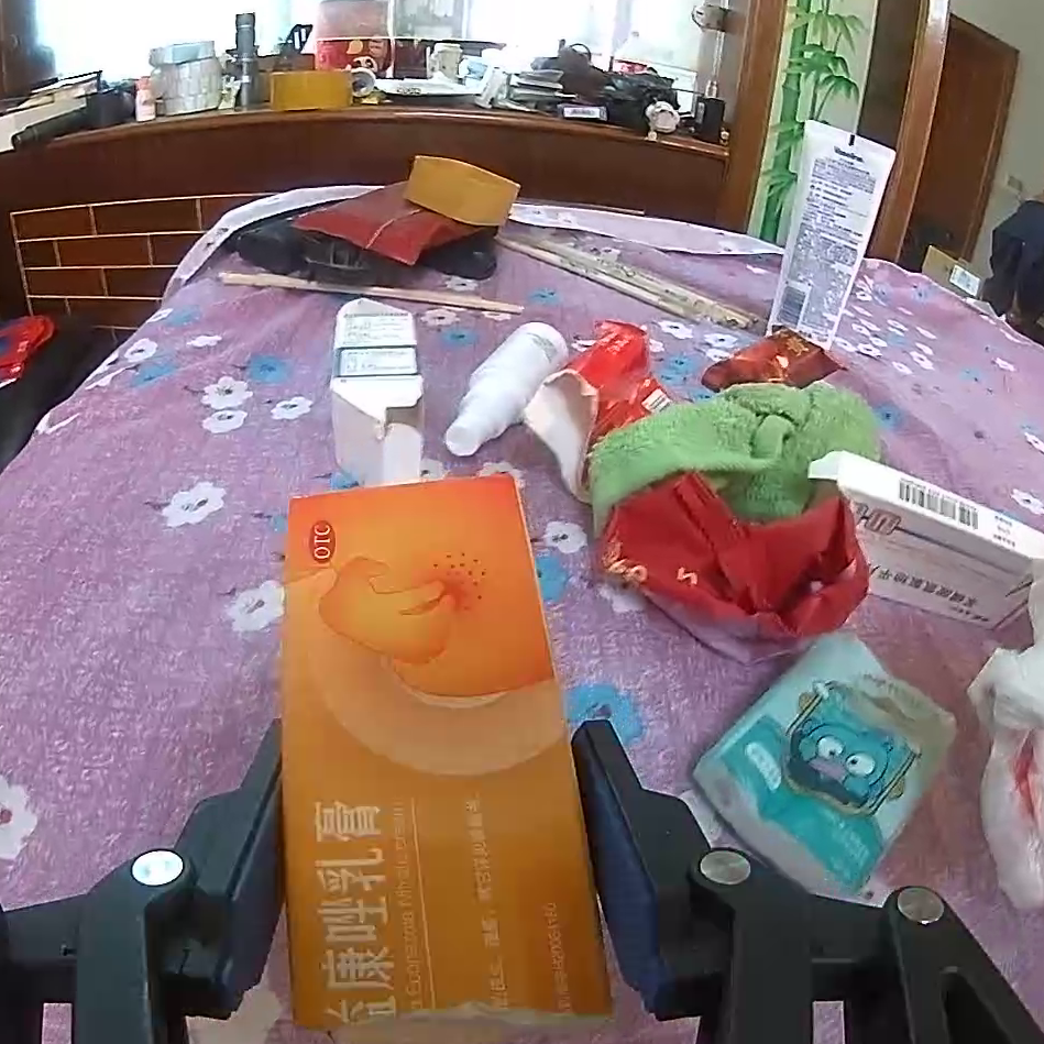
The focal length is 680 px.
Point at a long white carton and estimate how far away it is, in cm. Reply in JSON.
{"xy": [943, 529], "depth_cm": 18.8}
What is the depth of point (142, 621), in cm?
19.8
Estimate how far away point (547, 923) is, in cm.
8.5
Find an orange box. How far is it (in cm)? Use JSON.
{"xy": [437, 744], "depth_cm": 10.2}
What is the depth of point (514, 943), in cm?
8.3
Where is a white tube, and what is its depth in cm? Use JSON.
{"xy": [833, 232], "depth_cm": 32.4}
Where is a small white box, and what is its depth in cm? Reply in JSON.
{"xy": [378, 392], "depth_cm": 24.4}
